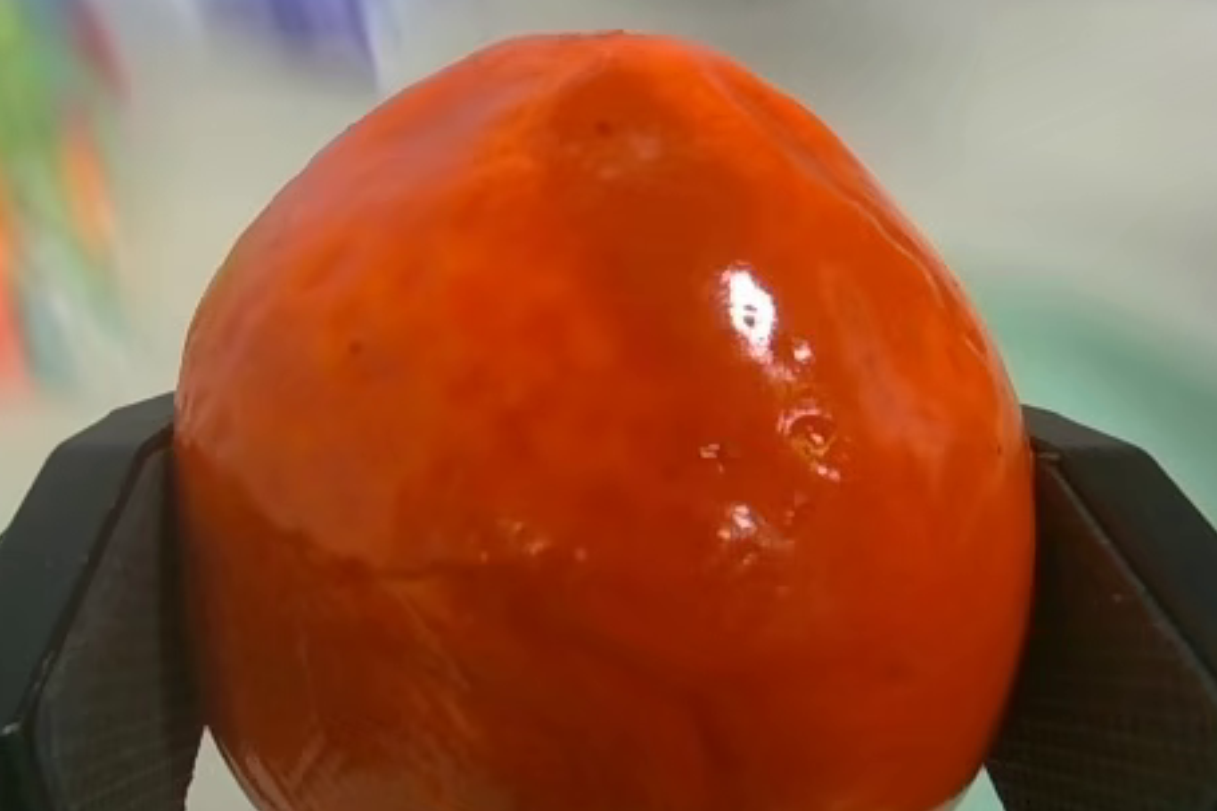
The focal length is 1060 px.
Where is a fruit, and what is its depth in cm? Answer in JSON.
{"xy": [608, 507], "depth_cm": 6.0}
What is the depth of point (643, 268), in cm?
6.4
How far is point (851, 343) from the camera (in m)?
0.06
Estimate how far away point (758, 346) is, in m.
0.06
